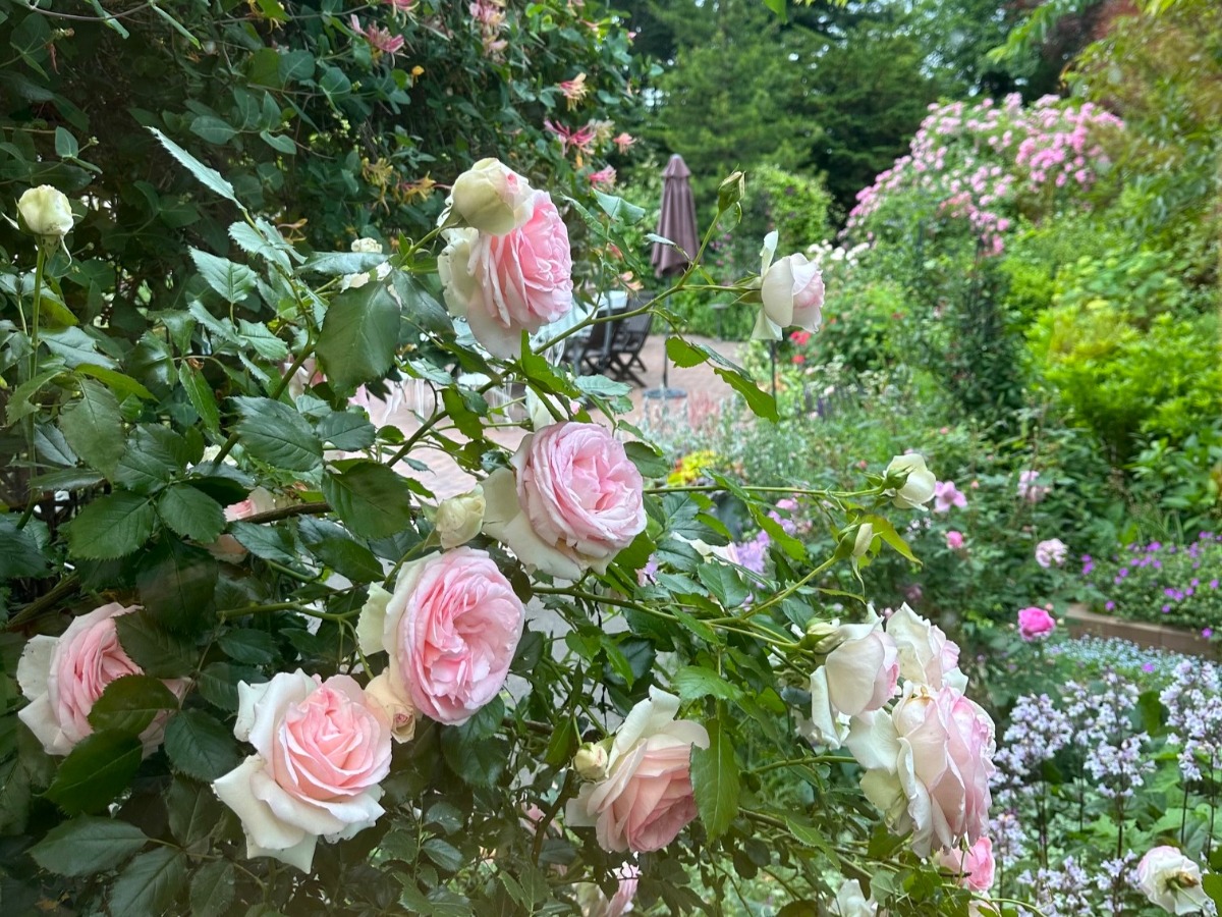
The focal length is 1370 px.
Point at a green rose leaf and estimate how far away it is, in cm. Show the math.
Position in the image: (715, 780)
Edge pixels: (715, 719), (716, 838)
Apparent size = sqrt((716 - 715)^2 + (838 - 719)^2) = 119 px
Physical size: about 6.9 cm
Distance from the camera = focal length * physical size / apparent size = 1370 * 6.9 / 119 = 79.4 cm
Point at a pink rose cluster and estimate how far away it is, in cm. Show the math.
Position in the image: (908, 727)
Edge pixels: (856, 625), (966, 843)
Apparent size = sqrt((966 - 856)^2 + (843 - 625)^2) = 244 px
Physical size: about 15.2 cm
Distance from the camera = focal length * physical size / apparent size = 1370 * 15.2 / 244 = 85.3 cm
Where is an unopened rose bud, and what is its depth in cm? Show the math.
Position in the image: (491, 198)
Edge pixels: (454, 182), (530, 214)
Apparent size = sqrt((530 - 454)^2 + (214 - 182)^2) = 82 px
Physical size: about 4.7 cm
Distance from the camera = focal length * physical size / apparent size = 1370 * 4.7 / 82 = 78.5 cm
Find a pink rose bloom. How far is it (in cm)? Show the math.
Position in the image: (306, 764)
Edge pixels: (279, 857), (332, 677)
Apparent size = sqrt((332 - 279)^2 + (857 - 677)^2) = 188 px
Physical size: about 9.9 cm
Distance from the camera = focal length * physical size / apparent size = 1370 * 9.9 / 188 = 72.1 cm
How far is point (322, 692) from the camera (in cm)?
74.5
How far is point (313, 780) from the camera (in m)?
0.706
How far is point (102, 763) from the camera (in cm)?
75.8
